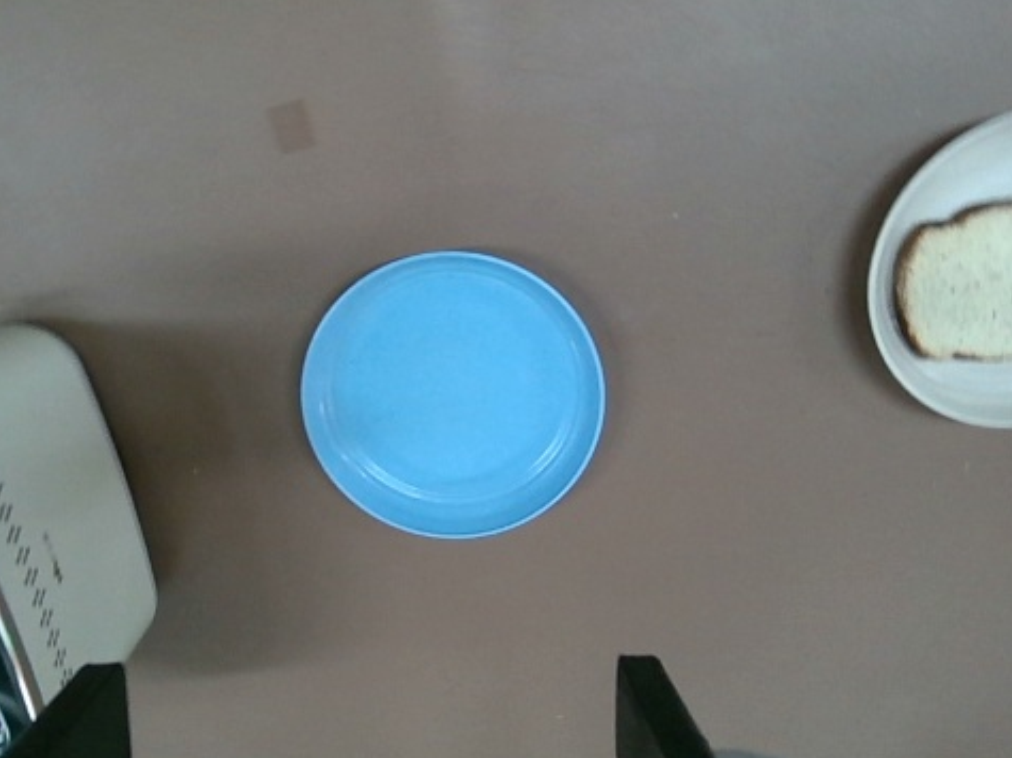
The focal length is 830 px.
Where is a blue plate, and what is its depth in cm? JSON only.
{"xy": [454, 377], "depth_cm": 55.6}
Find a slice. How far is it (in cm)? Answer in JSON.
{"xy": [1004, 279], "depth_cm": 50.8}
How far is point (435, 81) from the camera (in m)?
0.51
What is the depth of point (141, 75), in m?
0.52
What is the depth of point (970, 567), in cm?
58.4
